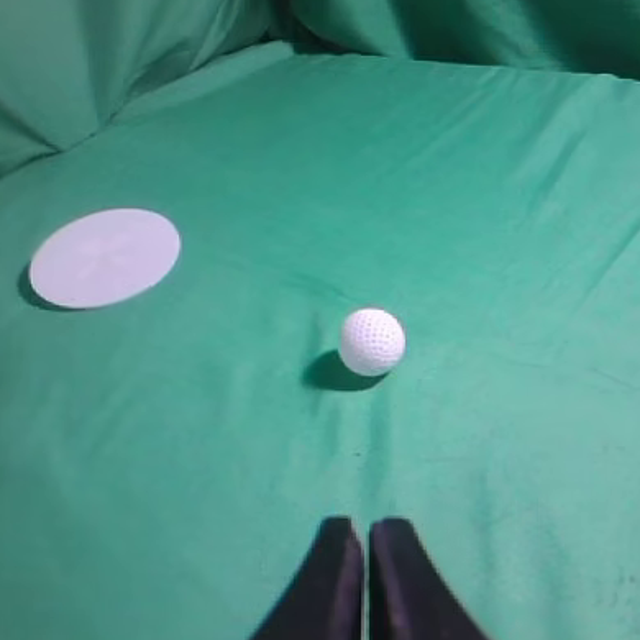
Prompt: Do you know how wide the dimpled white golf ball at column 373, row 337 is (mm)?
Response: 37 millimetres

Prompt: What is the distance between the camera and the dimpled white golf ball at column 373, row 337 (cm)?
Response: 46.2 centimetres

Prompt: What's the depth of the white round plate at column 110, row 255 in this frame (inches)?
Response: 25.6 inches

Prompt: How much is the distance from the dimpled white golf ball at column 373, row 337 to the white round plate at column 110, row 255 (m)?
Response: 0.290 metres

